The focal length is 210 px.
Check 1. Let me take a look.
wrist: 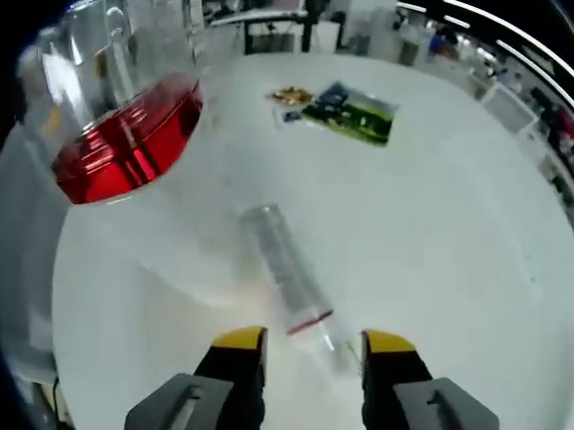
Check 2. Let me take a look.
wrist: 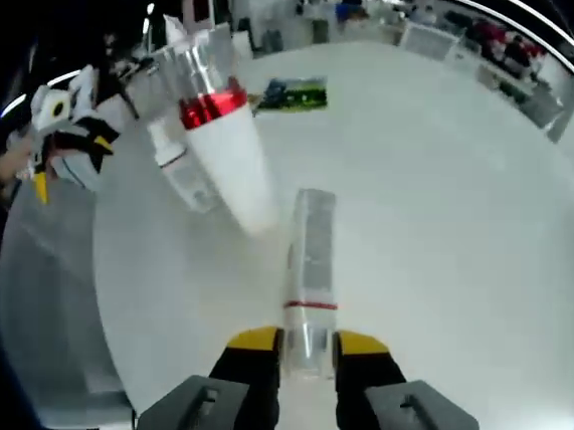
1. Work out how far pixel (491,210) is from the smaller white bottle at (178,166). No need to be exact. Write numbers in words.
thirty-three centimetres
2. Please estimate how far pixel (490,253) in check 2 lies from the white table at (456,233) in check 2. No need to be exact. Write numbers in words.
five centimetres
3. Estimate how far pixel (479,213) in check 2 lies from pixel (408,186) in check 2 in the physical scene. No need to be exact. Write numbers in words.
ten centimetres
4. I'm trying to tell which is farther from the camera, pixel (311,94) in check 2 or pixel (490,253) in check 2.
pixel (311,94) in check 2
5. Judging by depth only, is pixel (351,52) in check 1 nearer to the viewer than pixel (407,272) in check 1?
no
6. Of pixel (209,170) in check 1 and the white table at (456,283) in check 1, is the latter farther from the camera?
no
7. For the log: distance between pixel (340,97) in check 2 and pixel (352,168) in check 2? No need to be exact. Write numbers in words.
nineteen centimetres
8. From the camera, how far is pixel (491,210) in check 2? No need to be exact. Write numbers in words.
seventeen centimetres
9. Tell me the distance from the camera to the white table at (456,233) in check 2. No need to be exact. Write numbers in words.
sixteen centimetres
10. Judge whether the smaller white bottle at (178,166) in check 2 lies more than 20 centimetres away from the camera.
no
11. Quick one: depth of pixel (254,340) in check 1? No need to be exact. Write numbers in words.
nine centimetres
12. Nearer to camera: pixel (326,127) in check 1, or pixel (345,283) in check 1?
pixel (345,283) in check 1
